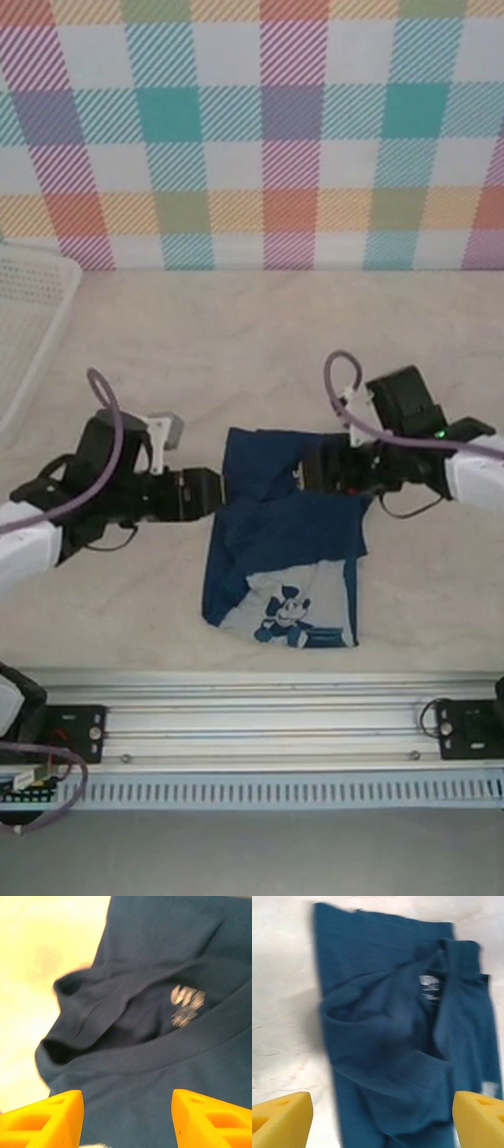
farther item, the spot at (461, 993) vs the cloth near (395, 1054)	The spot at (461, 993).
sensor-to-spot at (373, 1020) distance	7.6 inches.
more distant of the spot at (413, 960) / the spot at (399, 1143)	The spot at (413, 960).
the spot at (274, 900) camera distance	7.2 inches.
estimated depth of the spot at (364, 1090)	7.3 inches.
